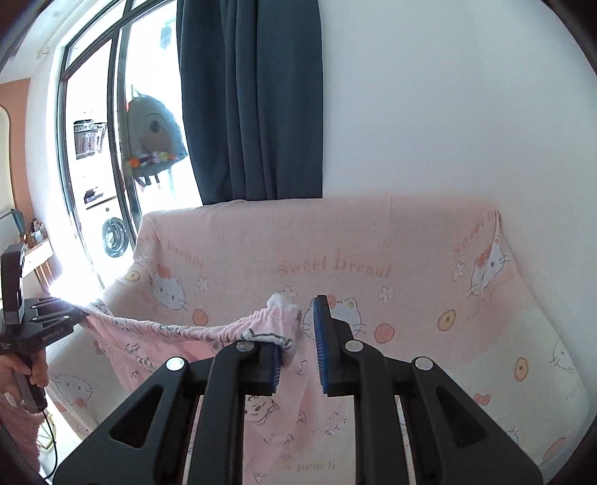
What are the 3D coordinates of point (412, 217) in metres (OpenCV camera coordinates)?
(0.309, -0.081, 0.557)

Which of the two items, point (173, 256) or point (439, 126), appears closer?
point (439, 126)

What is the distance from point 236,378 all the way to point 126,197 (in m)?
1.195

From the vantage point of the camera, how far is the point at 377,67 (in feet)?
1.482

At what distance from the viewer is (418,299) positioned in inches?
22.48

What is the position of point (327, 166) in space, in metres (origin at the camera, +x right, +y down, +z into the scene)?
(0.084, -0.225, 0.607)

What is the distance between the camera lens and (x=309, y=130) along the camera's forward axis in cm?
55.6

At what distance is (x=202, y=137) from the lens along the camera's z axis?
57.8 cm

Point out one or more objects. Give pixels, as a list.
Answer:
- window (93,112)

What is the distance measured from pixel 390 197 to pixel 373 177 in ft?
0.236

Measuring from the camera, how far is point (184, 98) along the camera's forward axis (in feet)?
1.666

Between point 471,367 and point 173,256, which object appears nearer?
point 471,367

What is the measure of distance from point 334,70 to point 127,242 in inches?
81.47

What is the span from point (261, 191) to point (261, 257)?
194mm

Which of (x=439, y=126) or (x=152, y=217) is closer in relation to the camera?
(x=439, y=126)

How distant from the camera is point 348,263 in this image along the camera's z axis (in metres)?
0.602

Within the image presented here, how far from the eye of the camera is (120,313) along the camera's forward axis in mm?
508

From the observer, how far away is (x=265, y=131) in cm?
56.8
